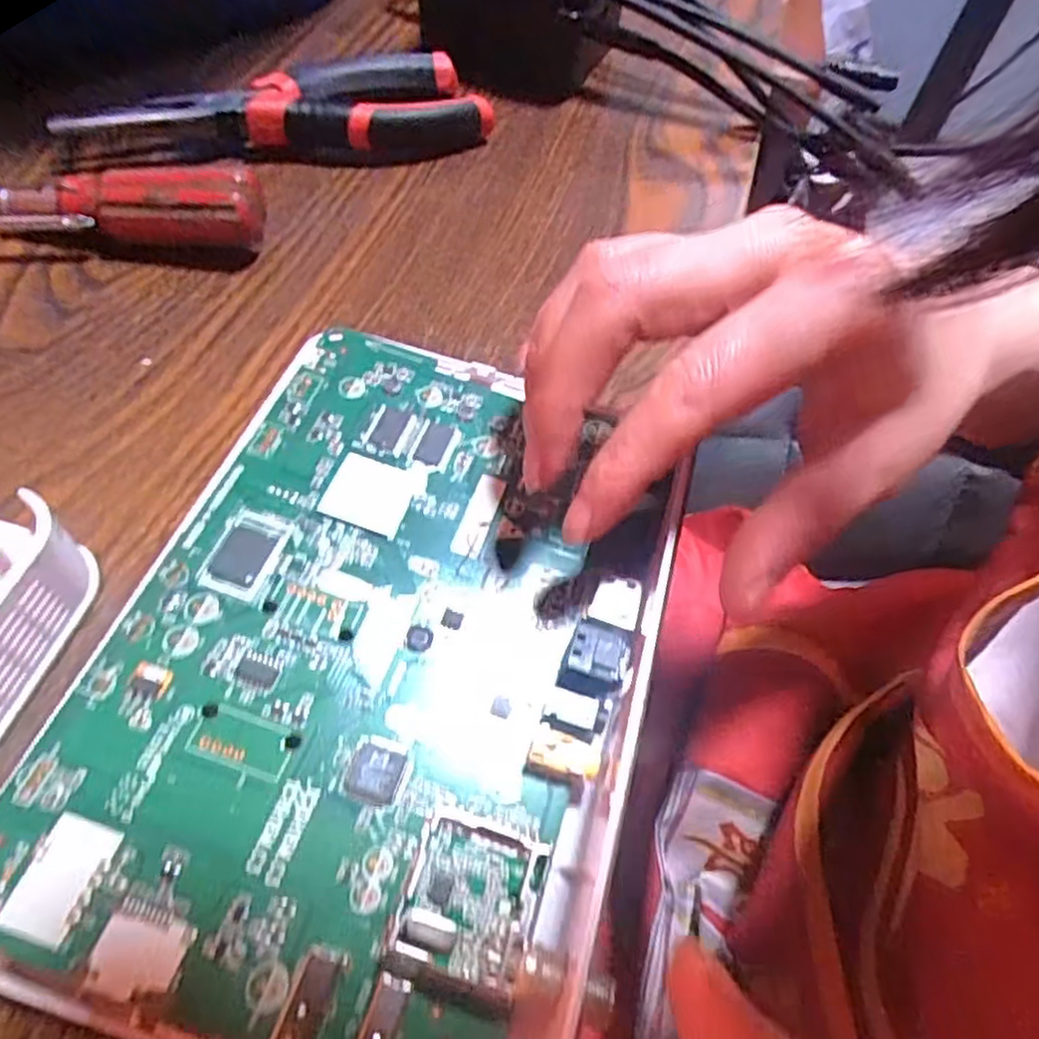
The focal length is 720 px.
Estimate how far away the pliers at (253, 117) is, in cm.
28.4
